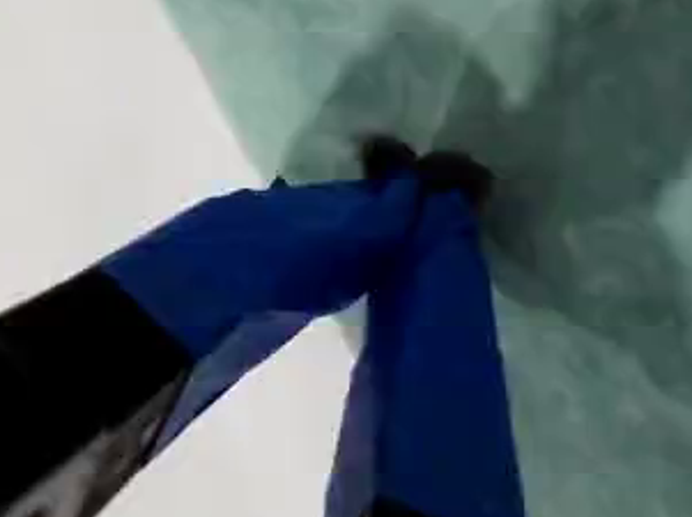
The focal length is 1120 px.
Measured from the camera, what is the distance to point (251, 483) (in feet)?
0.774

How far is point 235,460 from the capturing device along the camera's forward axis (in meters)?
0.237

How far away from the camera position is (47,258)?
0.258m

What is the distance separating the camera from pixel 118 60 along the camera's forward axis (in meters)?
0.230

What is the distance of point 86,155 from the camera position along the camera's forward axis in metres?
0.242

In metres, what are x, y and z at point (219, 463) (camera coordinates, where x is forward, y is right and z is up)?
(0.240, -0.027, -0.043)

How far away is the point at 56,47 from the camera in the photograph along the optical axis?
0.791 feet

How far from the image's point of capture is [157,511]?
25.6 cm

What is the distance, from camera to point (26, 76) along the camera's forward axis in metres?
0.248

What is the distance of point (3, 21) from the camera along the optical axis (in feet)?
0.819
